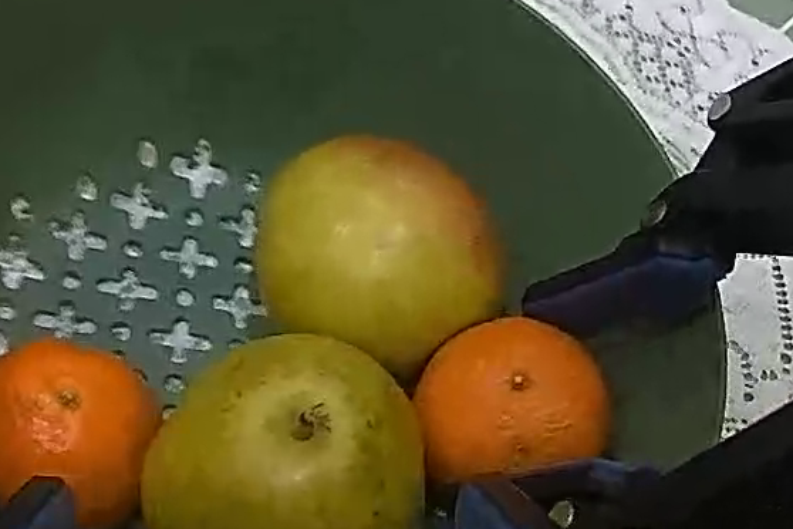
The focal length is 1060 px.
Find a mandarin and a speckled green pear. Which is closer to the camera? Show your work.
Mandarin: pixel (60, 427), depth ≈ 22.8 cm
Speckled green pear: pixel (280, 478), depth ≈ 20.4 cm
Comparison: 20.4 < 22.8
Answer: speckled green pear
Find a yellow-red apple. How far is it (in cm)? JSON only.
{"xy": [377, 258], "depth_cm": 24.8}
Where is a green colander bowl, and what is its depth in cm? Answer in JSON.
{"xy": [117, 36], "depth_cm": 27.8}
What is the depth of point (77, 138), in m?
0.294
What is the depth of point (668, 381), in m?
0.230
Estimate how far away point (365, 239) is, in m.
0.249
